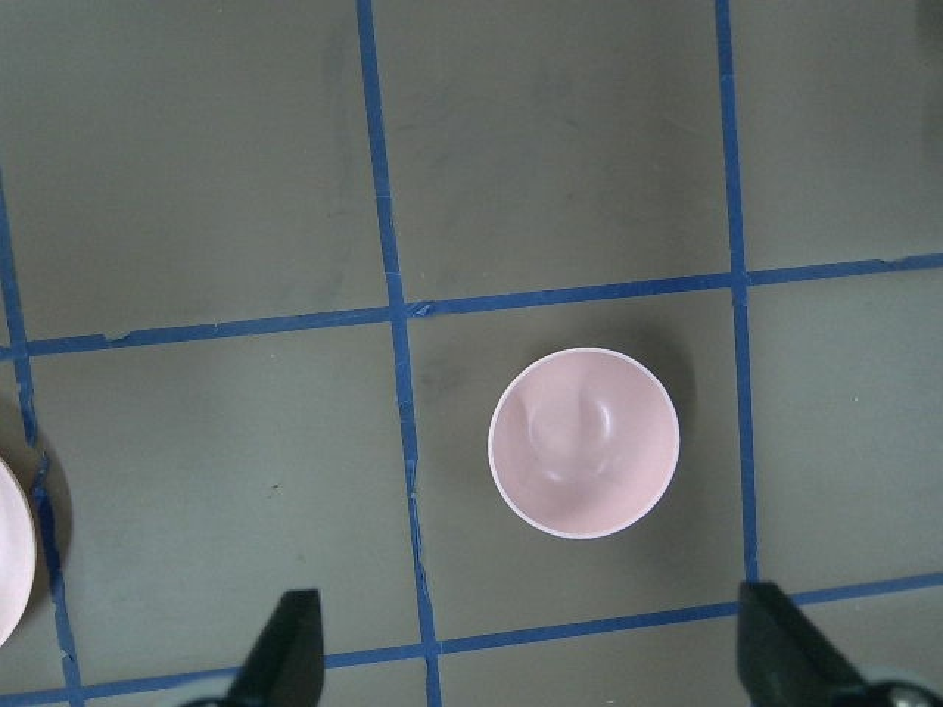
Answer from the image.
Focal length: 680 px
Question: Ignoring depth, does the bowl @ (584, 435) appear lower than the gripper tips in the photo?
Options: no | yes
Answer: no

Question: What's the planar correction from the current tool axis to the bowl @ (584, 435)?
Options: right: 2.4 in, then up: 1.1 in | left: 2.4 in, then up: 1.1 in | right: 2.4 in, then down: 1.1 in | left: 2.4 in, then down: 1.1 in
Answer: right: 2.4 in, then down: 1.1 in

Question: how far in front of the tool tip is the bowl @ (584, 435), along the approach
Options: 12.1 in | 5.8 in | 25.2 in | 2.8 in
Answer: 12.1 in

